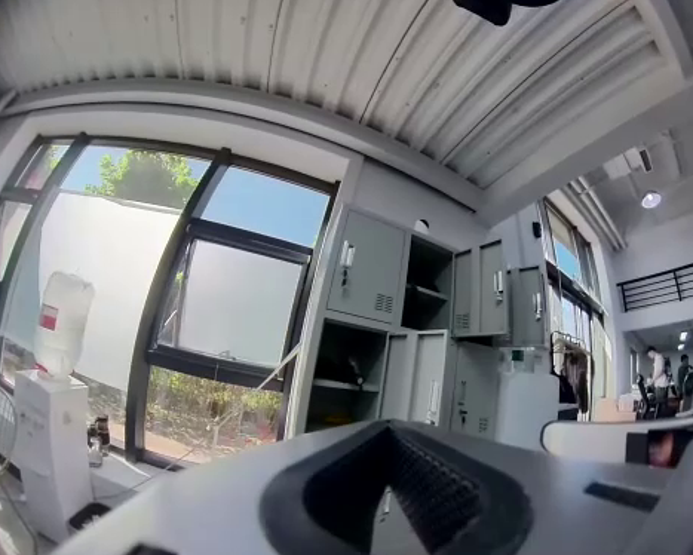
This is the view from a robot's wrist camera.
**Question:** How far away from the viewer does the spot at pixel column 362, row 131 sit? Answer in m.
**Answer:** Looks like 1.52 m.

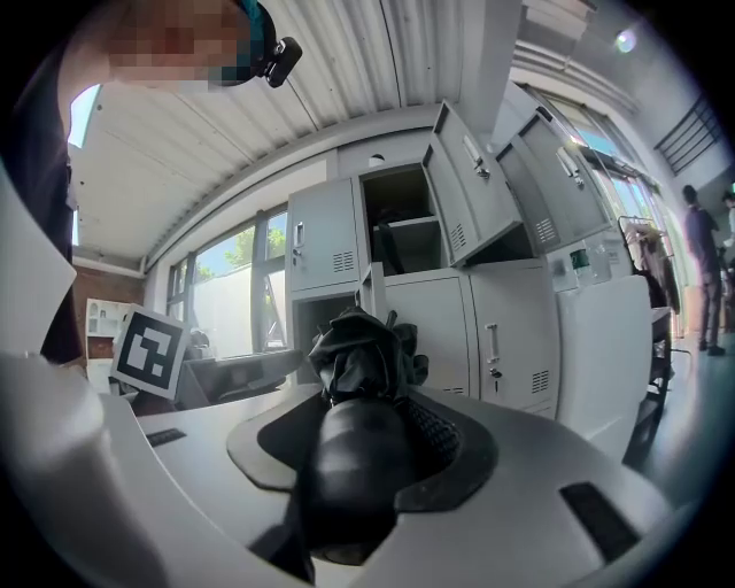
**Question:** How far away from the viewer does the spot at pixel column 329, row 383 sit? Answer in m.
**Answer:** Looks like 0.08 m.

